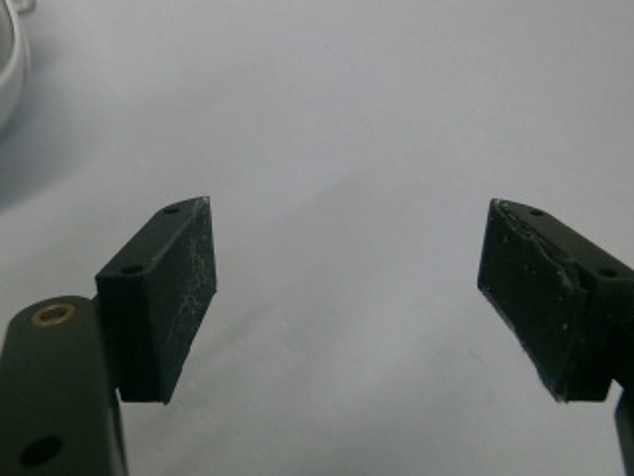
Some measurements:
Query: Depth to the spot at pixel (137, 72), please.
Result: 18.3 centimetres
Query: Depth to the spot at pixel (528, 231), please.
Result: 9.1 centimetres
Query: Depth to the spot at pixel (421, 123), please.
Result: 19.8 centimetres
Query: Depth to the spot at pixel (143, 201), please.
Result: 16.2 centimetres
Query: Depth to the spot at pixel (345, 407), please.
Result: 14.7 centimetres
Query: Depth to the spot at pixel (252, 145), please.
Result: 17.9 centimetres
